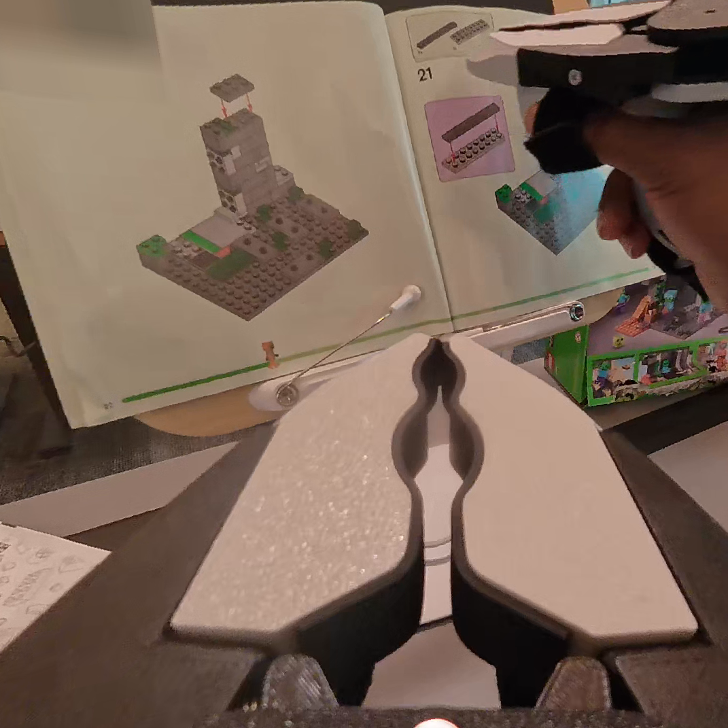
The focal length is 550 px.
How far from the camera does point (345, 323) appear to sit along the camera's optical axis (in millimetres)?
302

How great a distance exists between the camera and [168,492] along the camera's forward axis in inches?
19.17

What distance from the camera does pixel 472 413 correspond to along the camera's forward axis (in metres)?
0.097

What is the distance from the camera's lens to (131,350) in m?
0.269

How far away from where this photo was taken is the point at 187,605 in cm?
6.9

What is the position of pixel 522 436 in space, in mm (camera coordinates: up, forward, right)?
(-12, 90, 28)

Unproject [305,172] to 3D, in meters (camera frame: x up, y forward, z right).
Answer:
(0.098, 0.293, -0.027)

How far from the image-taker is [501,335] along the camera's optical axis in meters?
0.318

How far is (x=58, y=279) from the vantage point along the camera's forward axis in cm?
25.9

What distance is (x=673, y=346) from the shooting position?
20.12 inches

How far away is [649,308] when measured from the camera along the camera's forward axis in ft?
1.611
